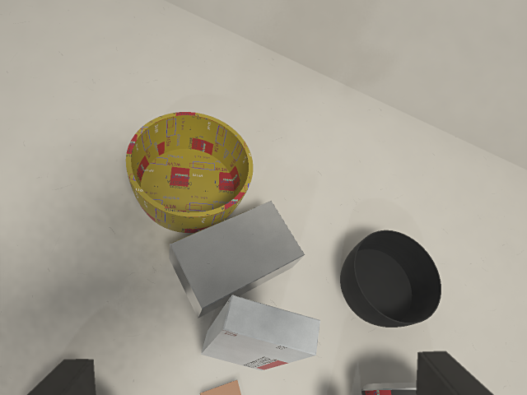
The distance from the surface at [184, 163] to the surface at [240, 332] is 0.24 meters.
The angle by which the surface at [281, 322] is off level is 0°.
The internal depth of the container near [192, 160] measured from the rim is 0.05 meters.
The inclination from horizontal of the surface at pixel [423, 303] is 84°.
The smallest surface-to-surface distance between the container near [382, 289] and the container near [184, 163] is 0.12 meters.
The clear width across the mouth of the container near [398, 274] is 0.09 meters.
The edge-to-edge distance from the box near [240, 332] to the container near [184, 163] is 0.09 meters.
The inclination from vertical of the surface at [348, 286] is 5°.
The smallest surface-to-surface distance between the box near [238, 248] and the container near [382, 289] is 0.05 meters.
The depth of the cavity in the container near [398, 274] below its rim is 0.04 meters.
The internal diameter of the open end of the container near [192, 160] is 0.11 meters.
